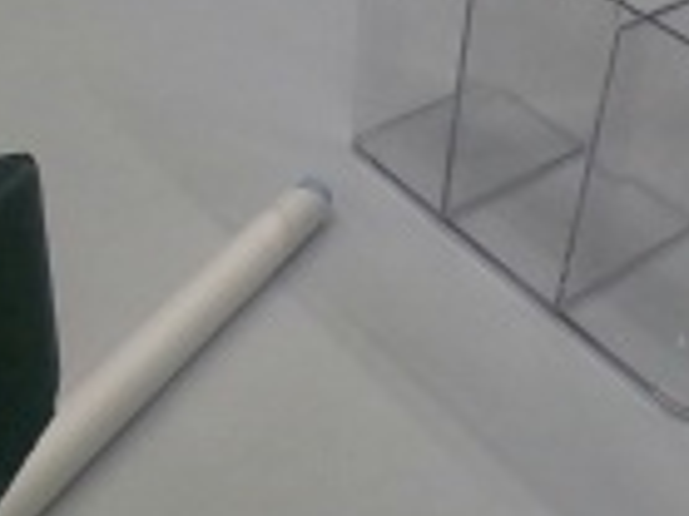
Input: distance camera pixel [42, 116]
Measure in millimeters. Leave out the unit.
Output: 308
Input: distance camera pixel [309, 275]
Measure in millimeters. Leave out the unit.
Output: 266
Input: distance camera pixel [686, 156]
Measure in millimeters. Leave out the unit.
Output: 204
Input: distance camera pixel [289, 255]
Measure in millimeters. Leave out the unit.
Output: 263
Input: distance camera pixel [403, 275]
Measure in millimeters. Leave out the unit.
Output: 269
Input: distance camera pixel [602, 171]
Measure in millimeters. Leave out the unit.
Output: 225
